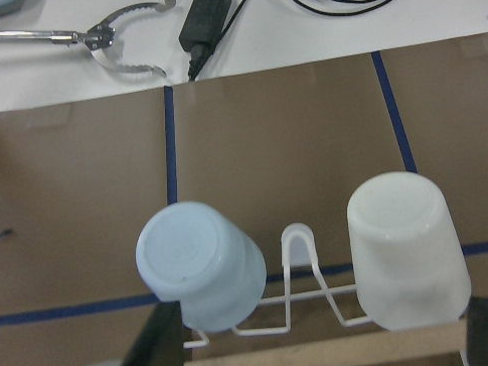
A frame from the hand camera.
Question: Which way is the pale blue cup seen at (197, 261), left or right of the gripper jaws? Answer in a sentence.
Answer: With the gripper as reference, the pale blue cup seen at (197, 261) sits to the left.

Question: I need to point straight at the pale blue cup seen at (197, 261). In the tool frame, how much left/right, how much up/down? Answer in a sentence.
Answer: Aligning the claw with the pale blue cup seen at (197, 261) in the gripper frame takes 6.4cm to the left and 2.4cm down.

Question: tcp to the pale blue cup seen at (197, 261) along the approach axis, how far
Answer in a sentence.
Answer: The approach depth from the fingertips to the pale blue cup seen at (197, 261) is about 10.9cm.

